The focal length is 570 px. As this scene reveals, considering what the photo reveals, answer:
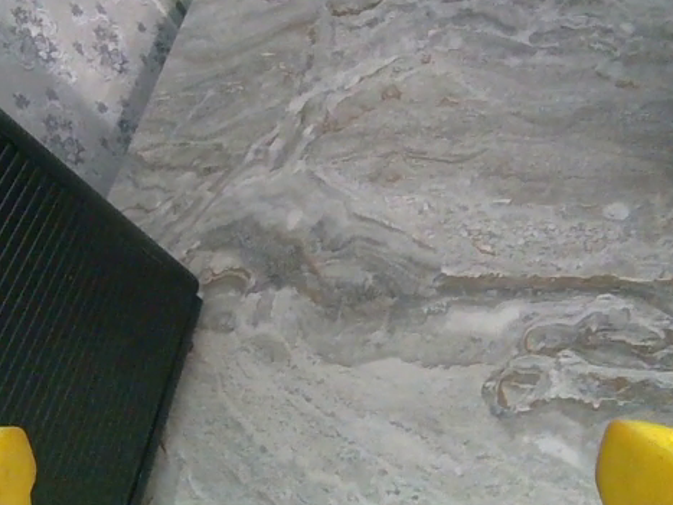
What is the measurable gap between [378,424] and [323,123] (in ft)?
0.70

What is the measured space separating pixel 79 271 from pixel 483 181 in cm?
21.1

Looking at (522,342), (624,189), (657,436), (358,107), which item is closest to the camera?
(657,436)

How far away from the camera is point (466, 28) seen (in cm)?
38.4

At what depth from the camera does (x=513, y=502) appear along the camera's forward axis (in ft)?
0.74

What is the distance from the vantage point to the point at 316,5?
476mm

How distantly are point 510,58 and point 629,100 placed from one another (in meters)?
0.08

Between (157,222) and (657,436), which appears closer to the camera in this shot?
(657,436)

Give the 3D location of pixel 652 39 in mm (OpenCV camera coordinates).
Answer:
(174, -118, 318)

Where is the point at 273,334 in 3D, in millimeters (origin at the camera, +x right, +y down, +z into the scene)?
(-35, 45, 313)

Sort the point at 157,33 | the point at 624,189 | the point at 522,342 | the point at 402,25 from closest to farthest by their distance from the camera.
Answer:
the point at 522,342 → the point at 624,189 → the point at 402,25 → the point at 157,33

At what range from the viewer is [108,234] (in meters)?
0.27

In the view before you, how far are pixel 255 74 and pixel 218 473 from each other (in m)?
0.31

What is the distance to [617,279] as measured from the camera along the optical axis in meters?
0.26

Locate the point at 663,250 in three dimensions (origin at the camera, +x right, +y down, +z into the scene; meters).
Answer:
(0.143, -0.001, 0.255)

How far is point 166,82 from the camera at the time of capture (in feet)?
1.66

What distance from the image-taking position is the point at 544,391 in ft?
0.80

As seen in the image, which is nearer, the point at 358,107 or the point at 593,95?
the point at 593,95

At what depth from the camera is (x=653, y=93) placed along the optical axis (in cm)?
30.0

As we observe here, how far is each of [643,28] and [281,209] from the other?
23.4 cm

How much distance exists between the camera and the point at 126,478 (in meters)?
0.27

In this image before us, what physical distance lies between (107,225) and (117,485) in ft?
0.40

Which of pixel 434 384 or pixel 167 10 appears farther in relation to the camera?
pixel 167 10
